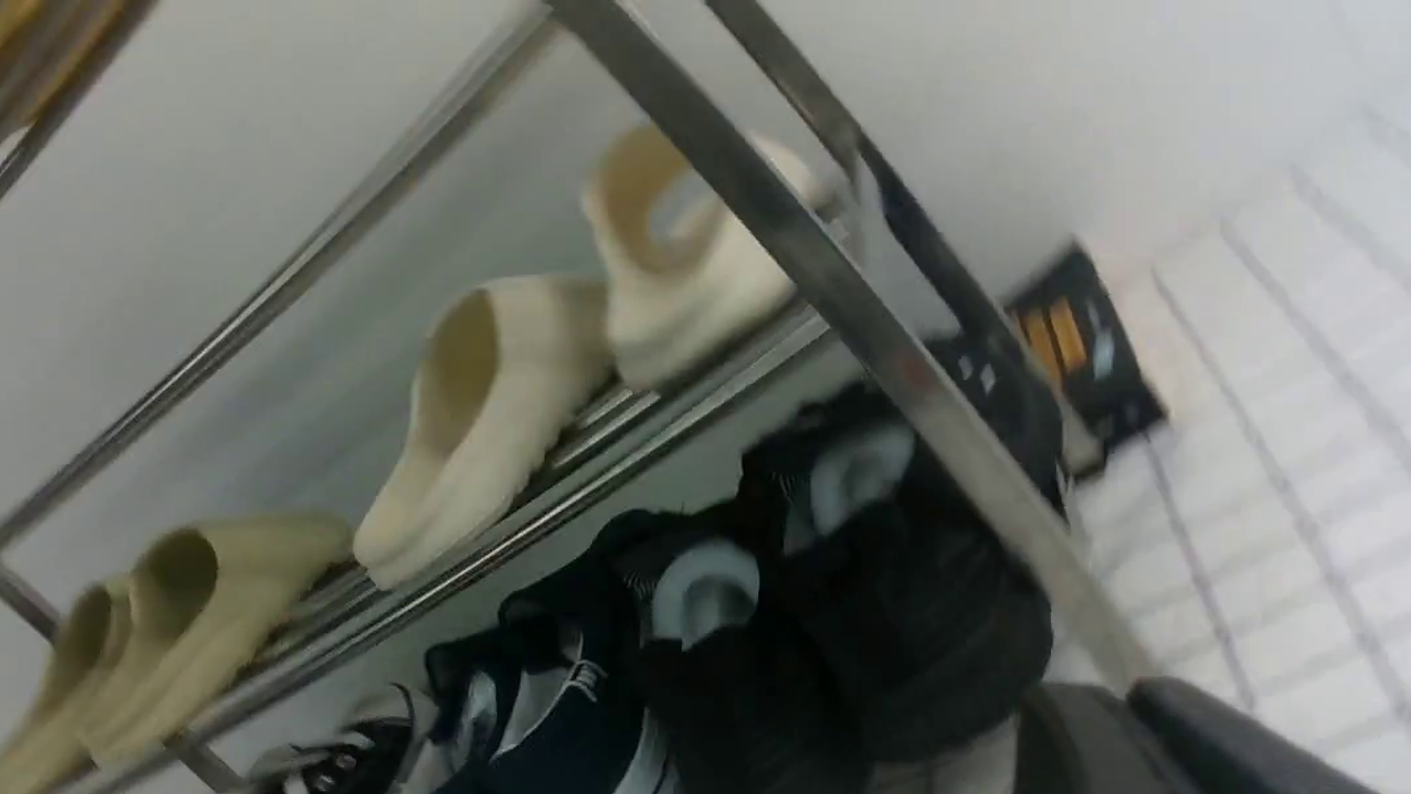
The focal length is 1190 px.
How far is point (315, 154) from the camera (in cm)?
74.2
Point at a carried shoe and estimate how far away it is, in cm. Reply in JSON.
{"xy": [510, 373], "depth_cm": 55.6}
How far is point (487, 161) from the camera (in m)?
0.749
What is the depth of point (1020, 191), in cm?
73.3
